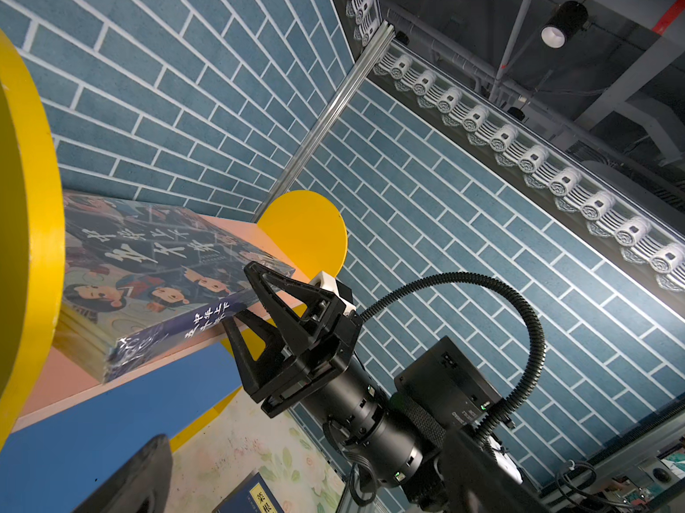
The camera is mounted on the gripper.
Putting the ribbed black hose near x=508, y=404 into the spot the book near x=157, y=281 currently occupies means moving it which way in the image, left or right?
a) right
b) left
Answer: b
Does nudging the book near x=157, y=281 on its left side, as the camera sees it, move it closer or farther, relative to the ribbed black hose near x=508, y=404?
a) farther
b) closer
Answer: b
